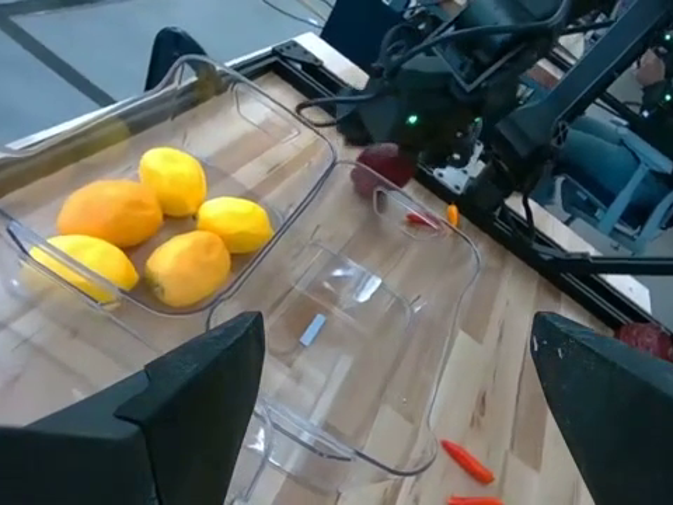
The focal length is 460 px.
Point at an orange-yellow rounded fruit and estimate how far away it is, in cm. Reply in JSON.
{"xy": [111, 211], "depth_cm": 34.2}
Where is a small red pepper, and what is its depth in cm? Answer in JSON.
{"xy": [460, 455], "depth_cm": 41.6}
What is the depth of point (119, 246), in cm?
35.7
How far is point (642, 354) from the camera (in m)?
0.082
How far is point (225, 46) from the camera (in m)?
2.223
